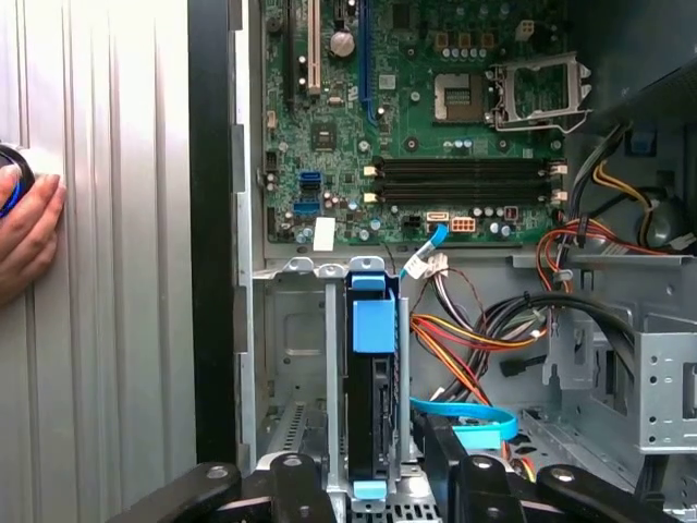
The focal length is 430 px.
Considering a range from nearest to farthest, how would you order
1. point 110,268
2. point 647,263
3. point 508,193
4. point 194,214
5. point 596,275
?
point 194,214 < point 647,263 < point 596,275 < point 508,193 < point 110,268

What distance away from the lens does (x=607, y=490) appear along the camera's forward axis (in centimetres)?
9.8

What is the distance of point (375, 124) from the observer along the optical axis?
34.5cm

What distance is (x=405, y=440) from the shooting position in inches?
8.92

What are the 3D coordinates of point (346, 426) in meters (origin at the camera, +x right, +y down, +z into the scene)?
(-0.001, 0.082, 0.221)

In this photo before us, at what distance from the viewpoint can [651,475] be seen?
0.227m

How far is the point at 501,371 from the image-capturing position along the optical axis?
0.369 metres

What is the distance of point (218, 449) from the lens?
19.9cm

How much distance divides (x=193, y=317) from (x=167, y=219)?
203 millimetres

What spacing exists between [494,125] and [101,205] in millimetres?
337

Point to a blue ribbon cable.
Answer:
(481, 436)

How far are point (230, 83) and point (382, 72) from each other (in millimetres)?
187

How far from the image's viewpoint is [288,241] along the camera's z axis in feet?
1.156

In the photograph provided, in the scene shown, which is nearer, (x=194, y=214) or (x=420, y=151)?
(x=194, y=214)

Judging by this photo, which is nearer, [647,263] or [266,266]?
[647,263]

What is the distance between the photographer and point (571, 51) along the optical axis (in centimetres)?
33.8

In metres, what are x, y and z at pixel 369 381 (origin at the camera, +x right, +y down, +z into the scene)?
(0.011, 0.058, 0.219)

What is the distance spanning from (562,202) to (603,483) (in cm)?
29.2
